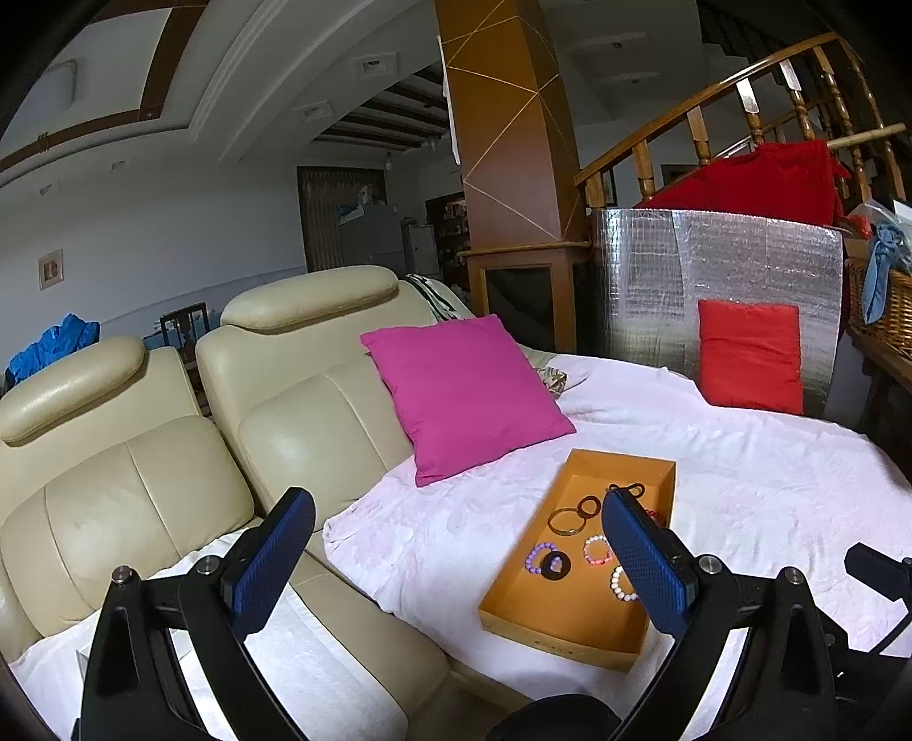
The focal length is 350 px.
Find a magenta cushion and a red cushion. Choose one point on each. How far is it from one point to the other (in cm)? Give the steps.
Magenta cushion: at (470, 399), depth ≈ 73.8 cm
Red cushion: at (748, 343), depth ≈ 83.4 cm
Difference in the image plane ≈ 93.7 cm
Depth difference = 83.4 − 73.8 = 9.6 cm
Distance = √(difference in the image plane² + depth difference²) = √(93.7² + 9.6²) = 94.2 cm
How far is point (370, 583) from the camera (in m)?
0.504
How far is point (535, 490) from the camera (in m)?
0.625
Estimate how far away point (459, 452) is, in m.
0.698
